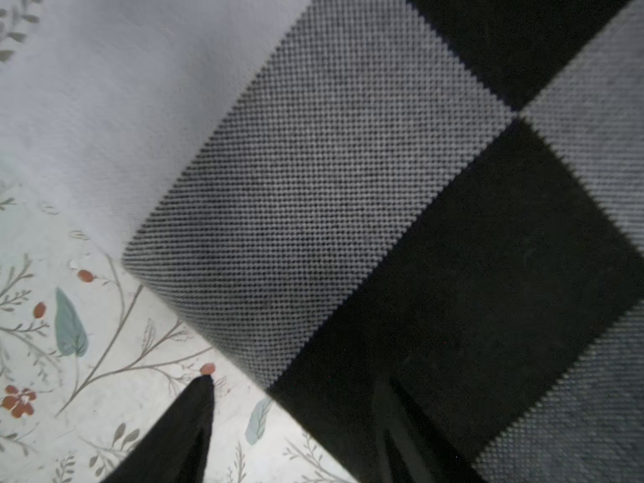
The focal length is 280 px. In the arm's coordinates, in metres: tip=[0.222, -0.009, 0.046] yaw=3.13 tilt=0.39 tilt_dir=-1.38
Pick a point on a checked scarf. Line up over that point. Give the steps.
Checked scarf: at (320, 180)
Going straight down, the gripper lands at: (304, 359)
Offset right in the image ≈ 0.006 m
Offset up in the image ≈ 0.067 m
Image right, in the arm's axes = (cos(yaw), sin(yaw)) = (cos(3.13), sin(3.13)) = (-1.000, 0.012)
Image up, in the arm's axes = (-sin(yaw), cos(yaw)) = (-0.012, -1.000)
Move = offset right × image right + offset up × image up = 0.006 × (-1.000, 0.012) + 0.067 × (-0.012, -1.000) = (-0.007, -0.067) m
Goal = tip + move = (0.222, -0.009) + (-0.007, -0.067) = (0.215, -0.076) m
Distance to move = √((-0.007)² + (-0.067)²) = 0.067 m
Lined up before the move (within 0.02 m)? 0.067 ≥ 0.02, so no
